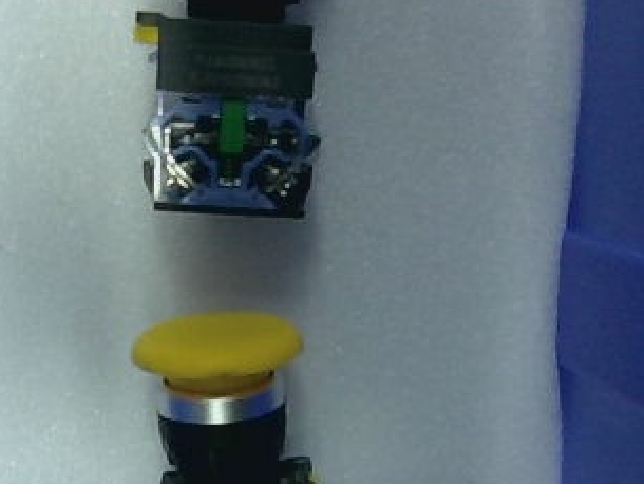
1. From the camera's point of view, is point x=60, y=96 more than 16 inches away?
No.
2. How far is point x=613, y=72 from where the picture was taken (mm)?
The depth is 222 millimeters.
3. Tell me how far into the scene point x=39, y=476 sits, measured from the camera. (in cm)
The camera is 23.4 centimeters from point x=39, y=476.
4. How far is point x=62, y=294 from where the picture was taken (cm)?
I'd say 23.0 centimeters.
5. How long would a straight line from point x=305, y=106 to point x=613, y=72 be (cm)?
roughly 6.7 centimeters
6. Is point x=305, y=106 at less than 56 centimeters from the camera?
Yes.
